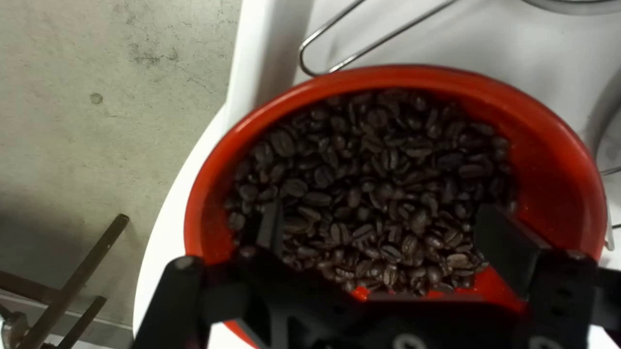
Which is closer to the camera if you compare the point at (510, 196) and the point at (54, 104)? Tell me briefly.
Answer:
The point at (510, 196), I think.
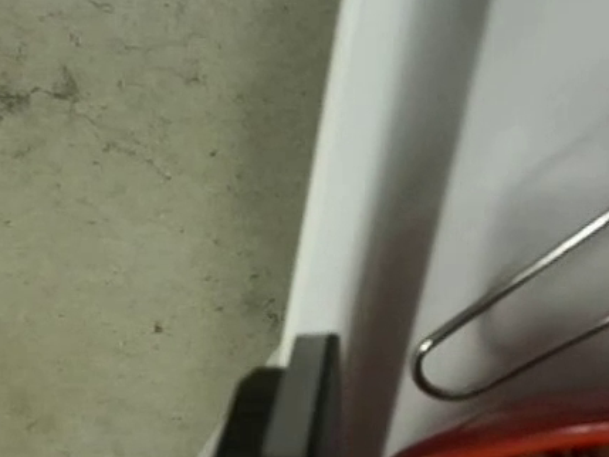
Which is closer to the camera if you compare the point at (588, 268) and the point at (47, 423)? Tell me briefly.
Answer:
The point at (588, 268), I think.
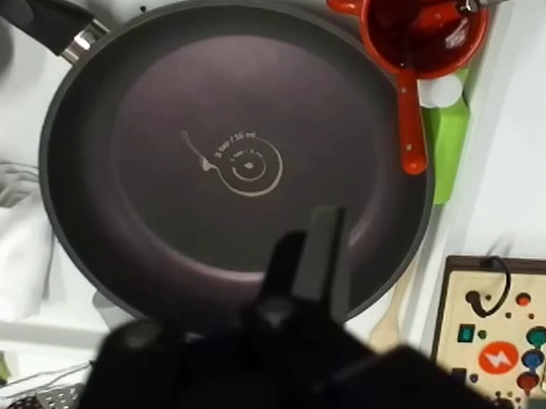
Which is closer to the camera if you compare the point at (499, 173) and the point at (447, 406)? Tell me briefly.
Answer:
The point at (447, 406), I think.
